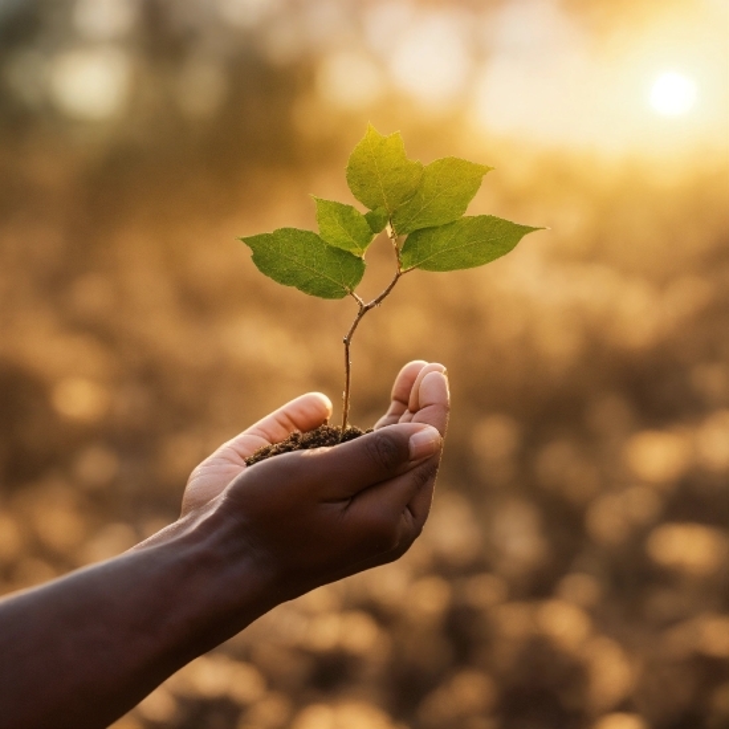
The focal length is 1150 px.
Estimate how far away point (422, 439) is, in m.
0.611
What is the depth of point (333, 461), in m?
0.591
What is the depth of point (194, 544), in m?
0.583
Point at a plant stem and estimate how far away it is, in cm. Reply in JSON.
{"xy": [358, 318], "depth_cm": 66.3}
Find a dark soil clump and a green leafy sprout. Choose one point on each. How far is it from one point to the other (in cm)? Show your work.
Dark soil clump: at (306, 442), depth: about 67.2 cm
Green leafy sprout: at (406, 225), depth: about 64.3 cm
Difference across the image: about 13.5 cm
Depth difference = 67.2 - 64.3 = 2.9 cm
Straight-line distance = sqrt(difference across the image^2 + depth difference^2) = sqrt(13.5^2 + 2.9^2) = 13.8 cm
